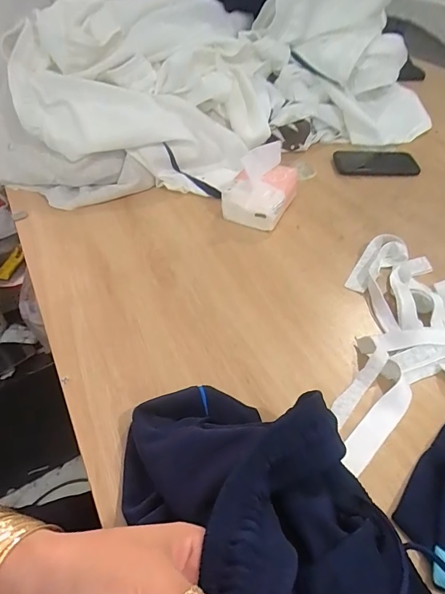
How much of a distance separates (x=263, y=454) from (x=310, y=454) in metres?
0.05

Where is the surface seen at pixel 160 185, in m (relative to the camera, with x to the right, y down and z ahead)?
(-0.111, -0.197, 0.692)

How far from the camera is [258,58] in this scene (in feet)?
2.49

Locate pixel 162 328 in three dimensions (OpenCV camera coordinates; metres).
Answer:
(-0.073, 0.038, 0.478)

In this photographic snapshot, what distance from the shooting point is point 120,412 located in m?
0.41

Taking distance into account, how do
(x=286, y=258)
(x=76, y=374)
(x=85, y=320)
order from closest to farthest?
(x=76, y=374)
(x=85, y=320)
(x=286, y=258)

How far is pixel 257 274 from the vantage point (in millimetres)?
535

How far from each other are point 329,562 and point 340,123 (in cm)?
81.5

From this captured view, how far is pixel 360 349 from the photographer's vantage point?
17.89 inches

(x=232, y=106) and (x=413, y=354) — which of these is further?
(x=232, y=106)

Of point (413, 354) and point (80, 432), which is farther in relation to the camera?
point (413, 354)

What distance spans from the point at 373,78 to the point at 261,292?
0.58m

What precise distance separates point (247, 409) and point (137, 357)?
0.14 metres

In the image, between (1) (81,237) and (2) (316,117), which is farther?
(2) (316,117)

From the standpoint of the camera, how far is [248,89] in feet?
2.37

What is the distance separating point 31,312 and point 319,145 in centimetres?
66.4

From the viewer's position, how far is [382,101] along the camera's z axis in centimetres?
85.4

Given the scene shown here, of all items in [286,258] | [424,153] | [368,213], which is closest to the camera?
[286,258]

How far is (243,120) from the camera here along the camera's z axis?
709mm

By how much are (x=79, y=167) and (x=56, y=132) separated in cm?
6.2

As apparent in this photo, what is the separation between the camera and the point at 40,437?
72.0cm

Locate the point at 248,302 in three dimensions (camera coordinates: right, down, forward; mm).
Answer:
(33, 7, 499)

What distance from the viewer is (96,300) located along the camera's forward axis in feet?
1.70
